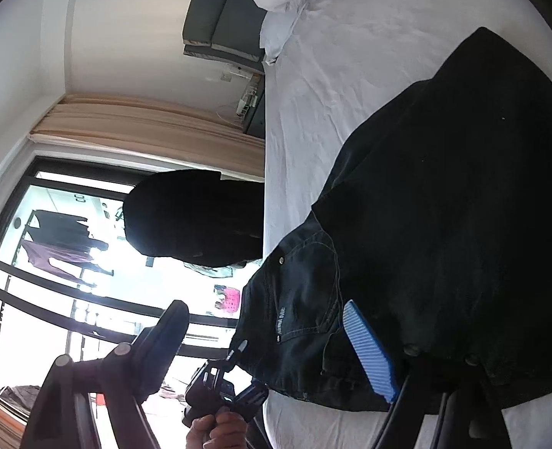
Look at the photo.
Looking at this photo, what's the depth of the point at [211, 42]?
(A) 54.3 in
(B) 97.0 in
(A) 54.3 in
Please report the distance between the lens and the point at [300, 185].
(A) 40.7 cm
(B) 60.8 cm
(A) 40.7 cm
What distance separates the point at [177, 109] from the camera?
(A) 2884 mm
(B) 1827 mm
(B) 1827 mm
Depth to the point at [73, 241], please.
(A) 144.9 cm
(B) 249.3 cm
(A) 144.9 cm
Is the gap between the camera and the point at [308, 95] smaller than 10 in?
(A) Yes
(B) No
(B) No
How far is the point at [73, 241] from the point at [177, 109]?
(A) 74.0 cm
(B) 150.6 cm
(B) 150.6 cm
